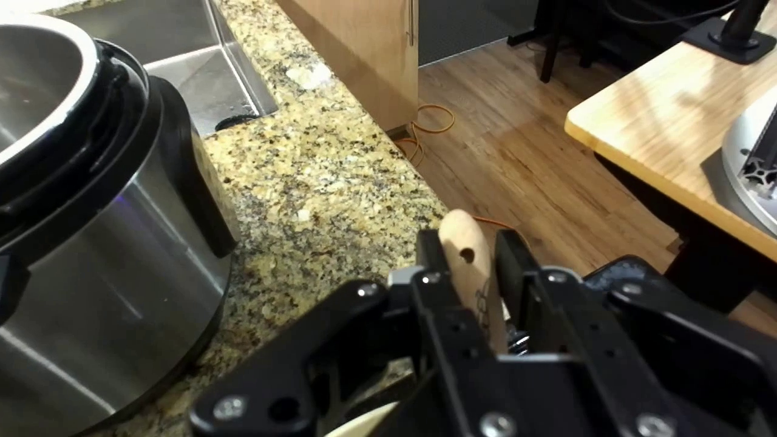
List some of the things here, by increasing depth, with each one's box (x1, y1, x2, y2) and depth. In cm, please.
stainless steel pressure cooker: [0, 15, 239, 437]; 23.4 cm
round silver device: [0, 14, 98, 166]; 29.3 cm
round silver device: [722, 87, 777, 234]; 39.3 cm
black monitor stand: [681, 0, 777, 64]; 53.6 cm
stainless steel sink: [59, 0, 277, 135]; 95.9 cm
wooden cabinet: [277, 0, 419, 130]; 143.7 cm

